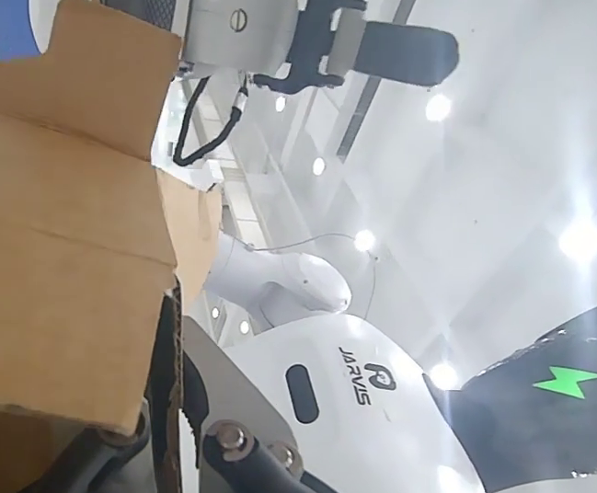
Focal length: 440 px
Operator: What's the z-distance of point (539, 234) from the camera in m? Digits only.
Robot: 4.30
Operator: Can you estimate how far point (350, 64) is from point (547, 277) in m? Digits only.
Robot: 4.48
Operator: Along the viewing direction, how far away is point (547, 277) in m? Digits only.
Robot: 4.21
Operator: Which of point (299, 282) and point (261, 2) is at the greater distance from the camera?
Robot: point (299, 282)
Operator: I want to know how far point (481, 246) is from the camera. Give it in m. Digits only.
Robot: 4.57
Operator: How much farther from the viewer is point (499, 97) than point (350, 64) in m? Digits only.
Robot: 4.33
Operator: Please give distance of point (299, 282) from point (261, 2). Give it in m. Digits only.
Robot: 0.45
